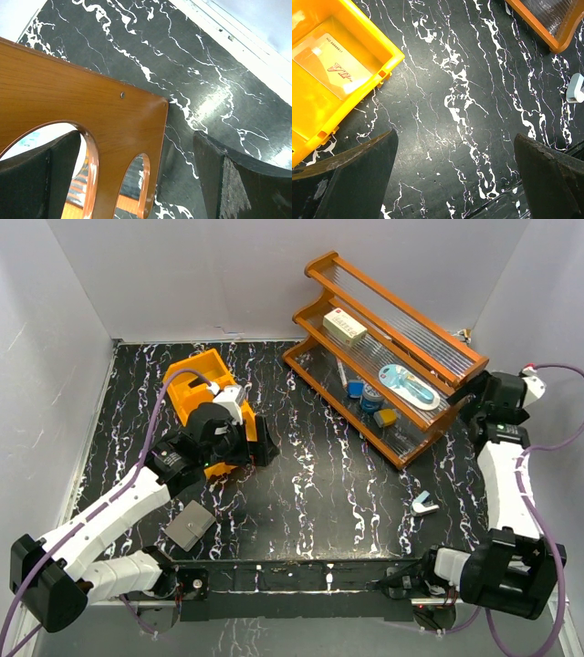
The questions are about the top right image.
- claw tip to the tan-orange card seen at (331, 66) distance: 21.8 cm
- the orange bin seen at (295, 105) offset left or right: 20.6 cm to the left
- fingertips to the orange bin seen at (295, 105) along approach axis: 8.4 cm
